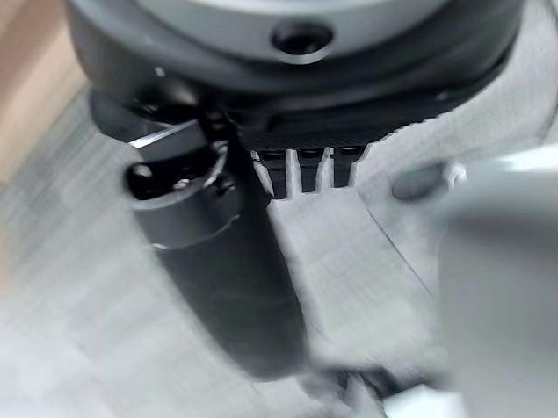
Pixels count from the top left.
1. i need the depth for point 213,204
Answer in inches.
around 2.5 in
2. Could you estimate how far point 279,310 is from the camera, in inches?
around 3.3 in
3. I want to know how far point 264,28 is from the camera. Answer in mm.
around 43 mm
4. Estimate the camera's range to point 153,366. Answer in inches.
around 33.2 in
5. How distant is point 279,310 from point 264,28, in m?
around 0.072 m
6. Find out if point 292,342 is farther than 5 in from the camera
no
